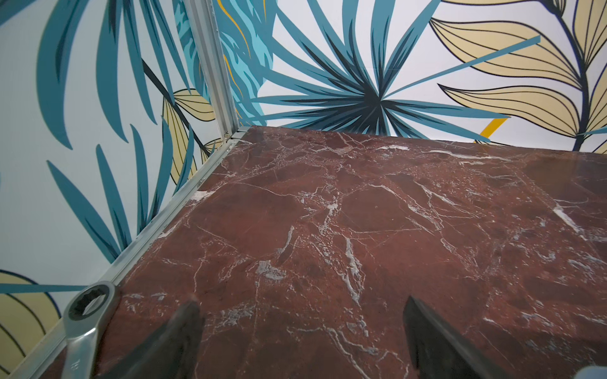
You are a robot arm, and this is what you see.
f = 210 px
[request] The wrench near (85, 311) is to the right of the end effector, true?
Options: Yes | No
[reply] No
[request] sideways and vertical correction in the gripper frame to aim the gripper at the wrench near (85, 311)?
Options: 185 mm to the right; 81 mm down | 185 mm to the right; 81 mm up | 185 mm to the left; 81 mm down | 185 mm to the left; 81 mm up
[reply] 185 mm to the left; 81 mm down
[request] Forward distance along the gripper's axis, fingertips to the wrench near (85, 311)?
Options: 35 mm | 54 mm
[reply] 54 mm
